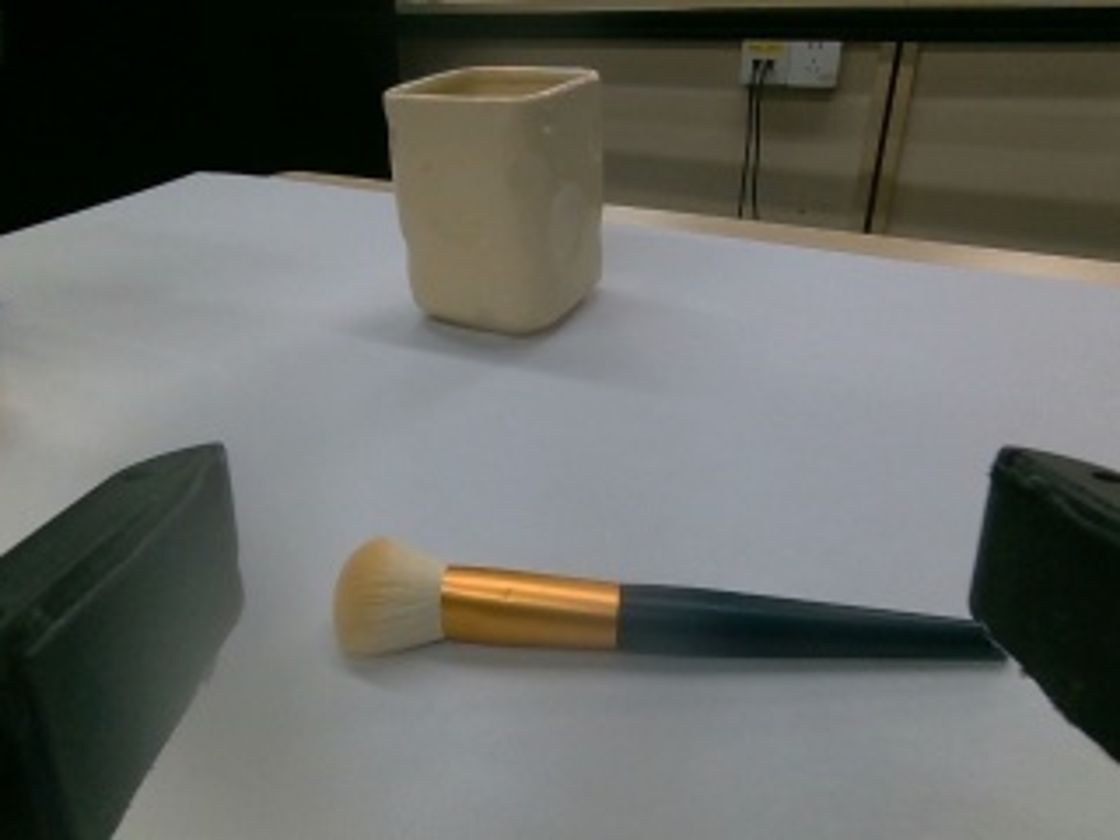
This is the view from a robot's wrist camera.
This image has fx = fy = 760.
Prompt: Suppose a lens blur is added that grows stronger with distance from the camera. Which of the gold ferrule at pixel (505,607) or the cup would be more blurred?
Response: the cup

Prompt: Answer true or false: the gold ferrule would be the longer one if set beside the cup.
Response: false

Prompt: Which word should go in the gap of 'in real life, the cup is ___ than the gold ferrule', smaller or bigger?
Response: bigger

